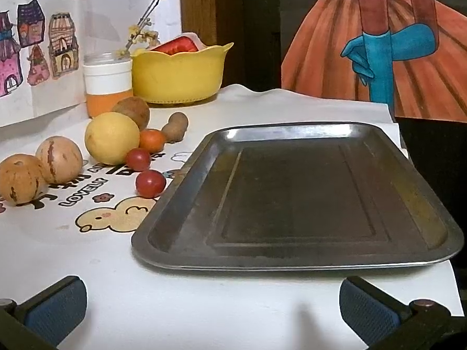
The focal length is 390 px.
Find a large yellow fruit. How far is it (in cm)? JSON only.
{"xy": [110, 137], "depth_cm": 38.5}
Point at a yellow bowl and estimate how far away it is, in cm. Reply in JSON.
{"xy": [186, 76], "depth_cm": 64.7}
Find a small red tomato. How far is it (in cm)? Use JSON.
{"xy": [151, 182], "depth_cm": 32.3}
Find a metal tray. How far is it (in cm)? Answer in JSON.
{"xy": [300, 196], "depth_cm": 31.3}
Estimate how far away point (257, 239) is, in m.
0.256
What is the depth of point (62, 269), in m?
0.229
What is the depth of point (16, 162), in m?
0.313
